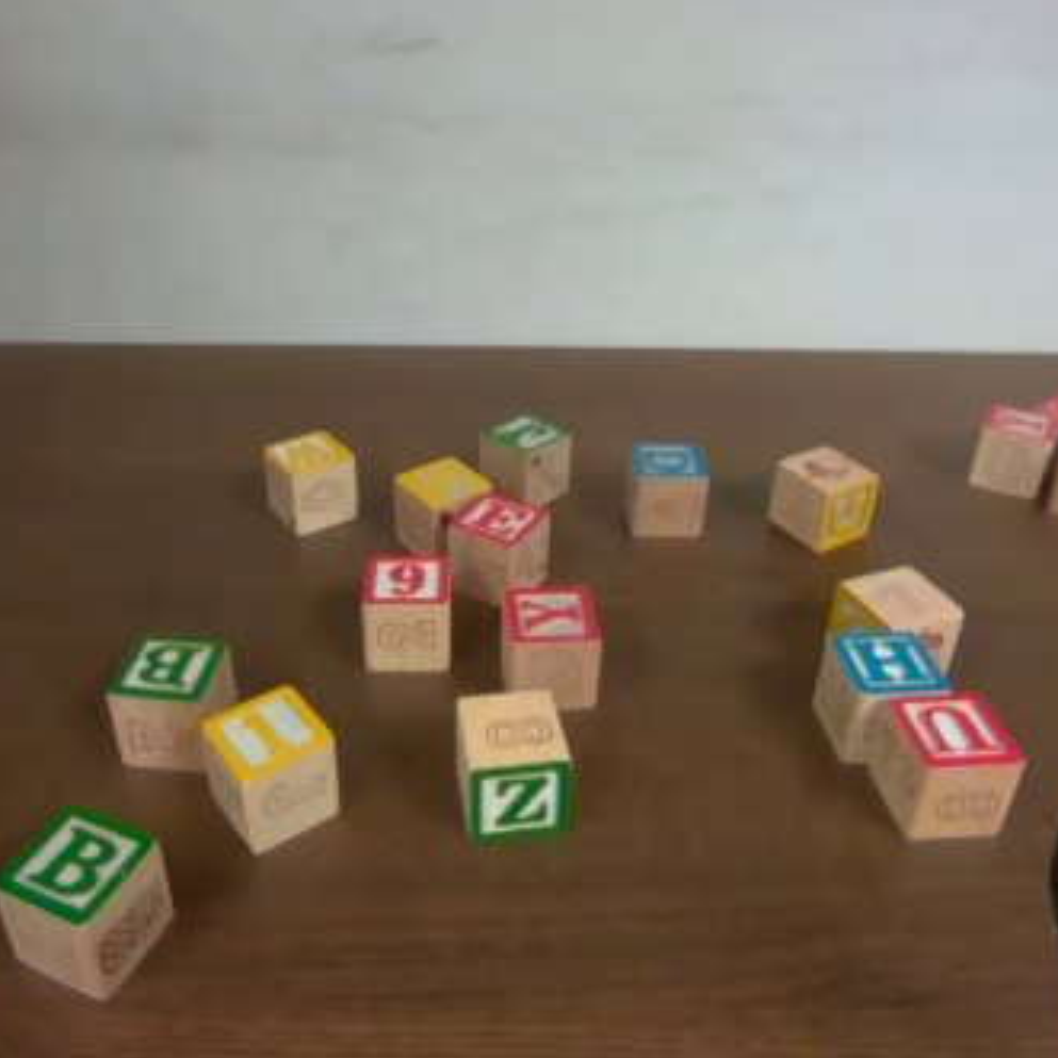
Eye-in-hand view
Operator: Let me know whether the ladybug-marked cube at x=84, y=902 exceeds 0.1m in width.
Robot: No
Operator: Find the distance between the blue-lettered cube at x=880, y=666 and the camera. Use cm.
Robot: 33.0cm, roughly.
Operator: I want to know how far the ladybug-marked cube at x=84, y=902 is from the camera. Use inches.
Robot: Looks like 9.9in.
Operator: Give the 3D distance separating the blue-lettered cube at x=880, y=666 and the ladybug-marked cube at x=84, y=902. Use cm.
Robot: It's about 24.1cm.
